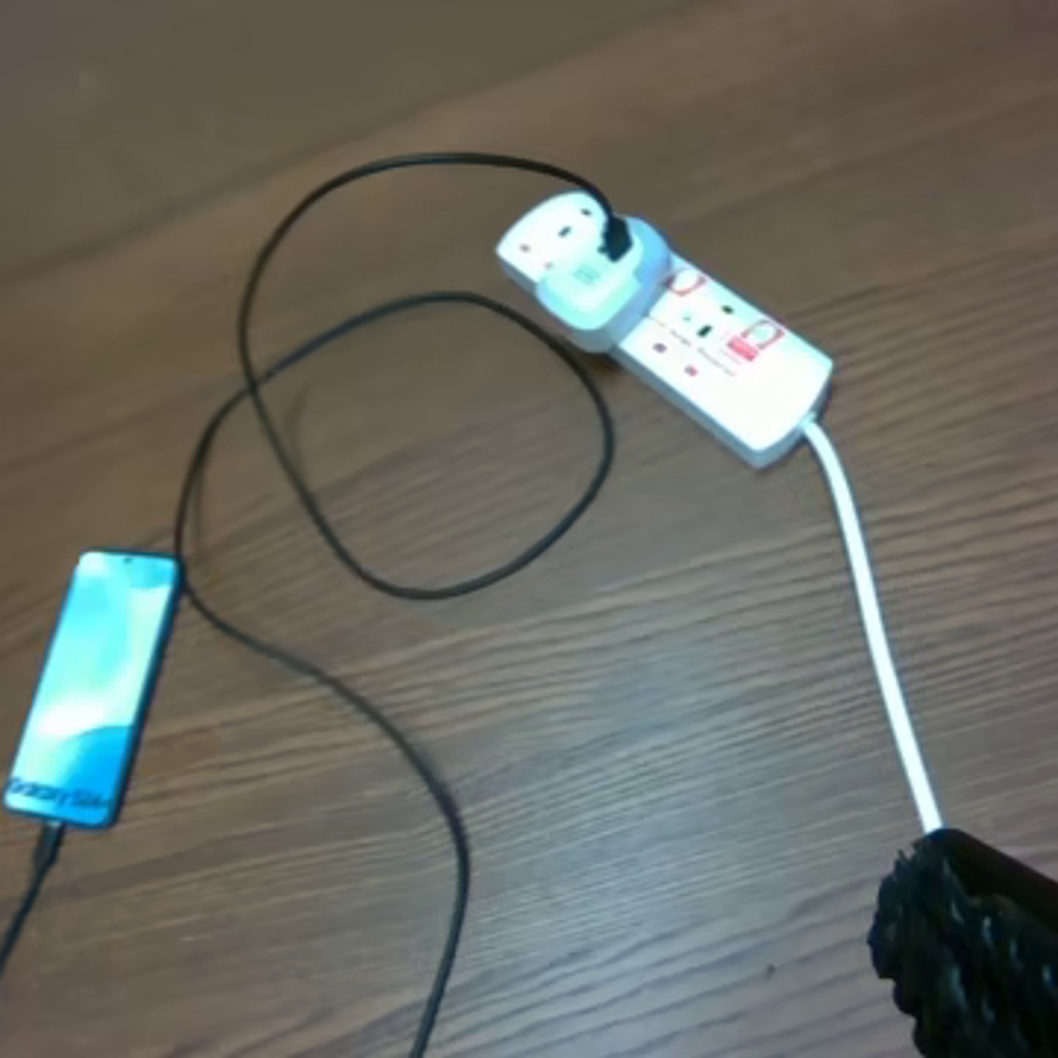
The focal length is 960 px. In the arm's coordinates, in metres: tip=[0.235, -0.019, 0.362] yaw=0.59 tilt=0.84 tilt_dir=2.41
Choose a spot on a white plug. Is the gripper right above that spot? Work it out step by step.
White plug: pixel (595, 292)
Going straight down, the gripper lands at: (668, 900)
Gap right in the image ≈ -0.012 m
Gap up in the image ≈ 0.295 m
Image right, in the arm's axes = (cos(yaw), sin(yaw)) = (cos(0.59), sin(0.59)) = (0.831, 0.556)
Image up, in the arm's axes = (-sin(yaw), cos(yaw)) = (-0.556, 0.831)
Move = gap right × image right + gap up × image up = -0.012 × (0.831, 0.556) + 0.295 × (-0.556, 0.831) = (-0.174, 0.238) m
Target = tip + move = (0.235, -0.019) + (-0.174, 0.238) = (0.061, 0.219) m
Length of the move = √((-0.174)² + 0.238²) = 0.295 m
Lined up (within 0.02 m)? 0.295 ≥ 0.02, so no
